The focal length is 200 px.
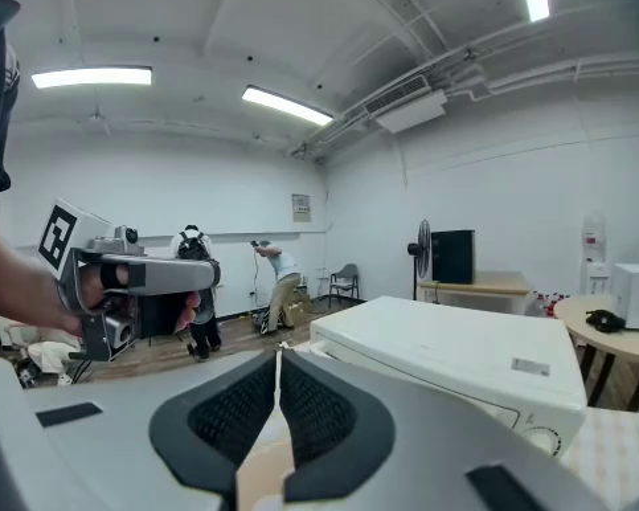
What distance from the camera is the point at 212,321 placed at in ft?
6.655

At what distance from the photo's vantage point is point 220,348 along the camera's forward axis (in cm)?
210.9

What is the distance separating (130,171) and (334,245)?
3854 mm

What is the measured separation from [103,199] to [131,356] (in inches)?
85.91

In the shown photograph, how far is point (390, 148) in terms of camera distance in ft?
10.228

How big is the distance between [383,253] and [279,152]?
2685mm

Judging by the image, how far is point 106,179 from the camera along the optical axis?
1.731 meters

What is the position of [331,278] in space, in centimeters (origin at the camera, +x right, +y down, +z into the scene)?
(23.9, 45.4, 394.2)

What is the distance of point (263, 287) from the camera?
3.446m

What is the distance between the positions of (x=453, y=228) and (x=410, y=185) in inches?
35.35

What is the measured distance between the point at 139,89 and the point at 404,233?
168.54 inches

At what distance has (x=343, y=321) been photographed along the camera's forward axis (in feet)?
1.272

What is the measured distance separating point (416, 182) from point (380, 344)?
10.599 feet

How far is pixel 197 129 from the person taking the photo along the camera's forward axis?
7.942 ft

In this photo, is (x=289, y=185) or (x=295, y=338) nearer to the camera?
(x=295, y=338)

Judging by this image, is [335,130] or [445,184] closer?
[445,184]

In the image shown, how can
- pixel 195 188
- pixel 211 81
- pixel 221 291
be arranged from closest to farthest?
pixel 211 81 → pixel 195 188 → pixel 221 291

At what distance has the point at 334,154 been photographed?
13.116 ft

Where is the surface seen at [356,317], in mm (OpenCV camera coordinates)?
(78, 126, 406)

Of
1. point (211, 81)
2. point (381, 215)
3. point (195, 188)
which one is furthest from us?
point (381, 215)

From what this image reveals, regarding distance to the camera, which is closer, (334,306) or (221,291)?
(221,291)

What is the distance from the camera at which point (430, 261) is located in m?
2.637

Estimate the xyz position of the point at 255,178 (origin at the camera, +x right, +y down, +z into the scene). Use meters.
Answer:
(-1.092, -1.383, 3.271)
